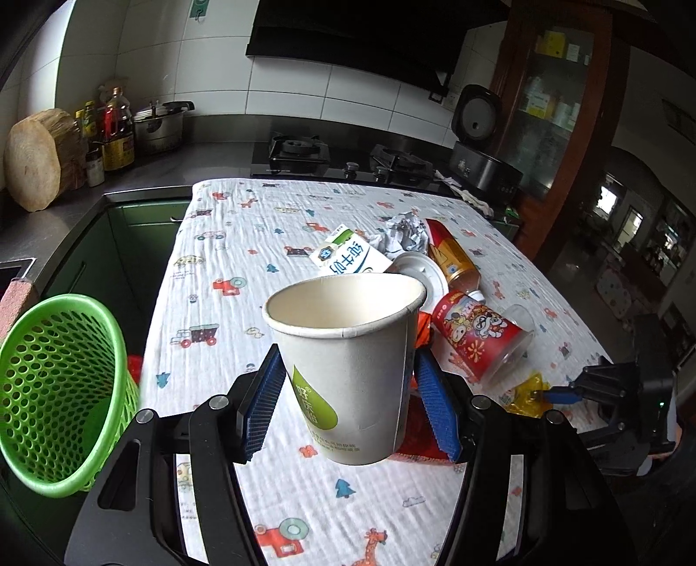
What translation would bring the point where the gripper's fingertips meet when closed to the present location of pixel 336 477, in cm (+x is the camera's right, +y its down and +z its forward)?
(-1.2, 12.9, 5.0)

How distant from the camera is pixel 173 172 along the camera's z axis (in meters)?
0.614

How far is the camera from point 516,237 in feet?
3.532

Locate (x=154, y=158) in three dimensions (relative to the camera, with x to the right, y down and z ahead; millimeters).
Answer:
(-695, -435, 686)

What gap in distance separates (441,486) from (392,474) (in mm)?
50

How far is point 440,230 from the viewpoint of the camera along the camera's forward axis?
419mm

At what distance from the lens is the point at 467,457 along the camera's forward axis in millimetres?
62

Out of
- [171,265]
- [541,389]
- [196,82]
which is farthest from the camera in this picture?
[196,82]

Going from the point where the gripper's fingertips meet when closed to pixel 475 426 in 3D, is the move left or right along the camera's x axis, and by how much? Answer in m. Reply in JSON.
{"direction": "right", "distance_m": 0.039}

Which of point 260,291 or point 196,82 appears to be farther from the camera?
point 196,82

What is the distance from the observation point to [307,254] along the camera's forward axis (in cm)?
40.6

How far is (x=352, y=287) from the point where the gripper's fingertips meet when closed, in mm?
33

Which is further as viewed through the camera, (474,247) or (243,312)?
(474,247)

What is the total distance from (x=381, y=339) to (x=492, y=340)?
0.218 meters

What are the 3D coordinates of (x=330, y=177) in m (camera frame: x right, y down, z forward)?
(-0.058, -0.296, 0.730)

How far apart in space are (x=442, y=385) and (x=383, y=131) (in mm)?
1275

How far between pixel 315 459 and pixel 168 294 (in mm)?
260

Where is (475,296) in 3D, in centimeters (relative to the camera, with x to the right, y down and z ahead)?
(17.2, 2.1, 34.1)

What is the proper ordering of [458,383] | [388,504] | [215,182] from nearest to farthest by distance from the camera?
1. [458,383]
2. [388,504]
3. [215,182]

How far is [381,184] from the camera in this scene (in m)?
0.778

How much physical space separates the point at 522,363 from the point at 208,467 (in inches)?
15.75

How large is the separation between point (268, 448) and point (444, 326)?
9.15 inches

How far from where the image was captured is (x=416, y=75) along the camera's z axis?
913mm

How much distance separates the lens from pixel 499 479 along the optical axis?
4.4 cm

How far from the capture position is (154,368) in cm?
20.8

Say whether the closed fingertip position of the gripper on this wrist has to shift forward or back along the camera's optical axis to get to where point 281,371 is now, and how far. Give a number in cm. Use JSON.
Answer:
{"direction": "back", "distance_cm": 2.2}
